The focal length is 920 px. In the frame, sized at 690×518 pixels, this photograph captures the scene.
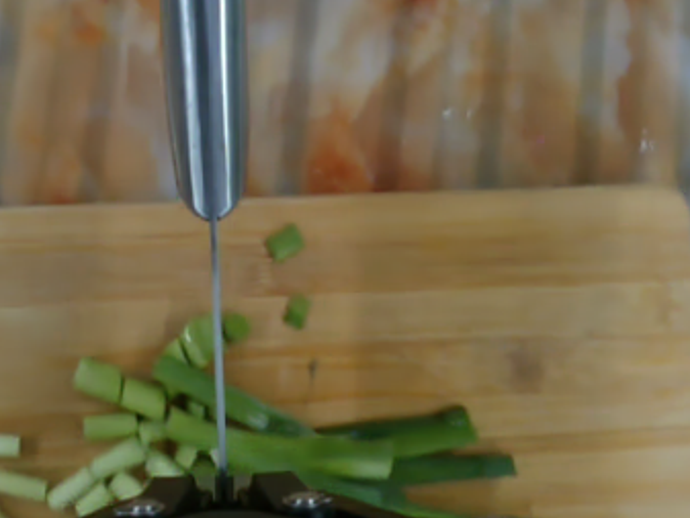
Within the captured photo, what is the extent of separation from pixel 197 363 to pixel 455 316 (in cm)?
10.1

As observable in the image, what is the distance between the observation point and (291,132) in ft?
1.25

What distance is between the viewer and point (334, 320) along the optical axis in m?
0.36

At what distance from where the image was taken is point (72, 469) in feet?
1.10

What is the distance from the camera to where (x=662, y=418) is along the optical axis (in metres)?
0.37

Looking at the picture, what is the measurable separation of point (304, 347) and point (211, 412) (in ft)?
0.14

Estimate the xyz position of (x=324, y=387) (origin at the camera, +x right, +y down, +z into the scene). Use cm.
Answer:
(-0.8, 4.9, 35.3)

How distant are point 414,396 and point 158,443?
98mm

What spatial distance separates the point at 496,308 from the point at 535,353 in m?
0.02

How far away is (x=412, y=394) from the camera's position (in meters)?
0.36

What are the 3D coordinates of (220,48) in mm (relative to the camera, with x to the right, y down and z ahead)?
(-21, -36, 155)

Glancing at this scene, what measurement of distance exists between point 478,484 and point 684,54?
0.657 feet

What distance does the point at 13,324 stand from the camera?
0.34 m

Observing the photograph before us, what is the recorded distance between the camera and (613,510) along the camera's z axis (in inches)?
14.32

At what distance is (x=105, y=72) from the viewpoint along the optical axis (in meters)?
0.37

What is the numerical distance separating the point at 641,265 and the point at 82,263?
21.6 centimetres

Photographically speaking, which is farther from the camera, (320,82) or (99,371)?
(320,82)

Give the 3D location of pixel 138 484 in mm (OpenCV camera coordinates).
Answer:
(-75, 82, 332)

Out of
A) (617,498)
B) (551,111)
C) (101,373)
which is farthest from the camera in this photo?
(551,111)

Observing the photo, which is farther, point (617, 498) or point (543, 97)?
point (543, 97)

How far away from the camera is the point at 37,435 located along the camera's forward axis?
33.5 centimetres

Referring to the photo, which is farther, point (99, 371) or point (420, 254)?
point (420, 254)

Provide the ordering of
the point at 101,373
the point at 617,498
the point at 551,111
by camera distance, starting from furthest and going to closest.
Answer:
the point at 551,111 > the point at 617,498 > the point at 101,373
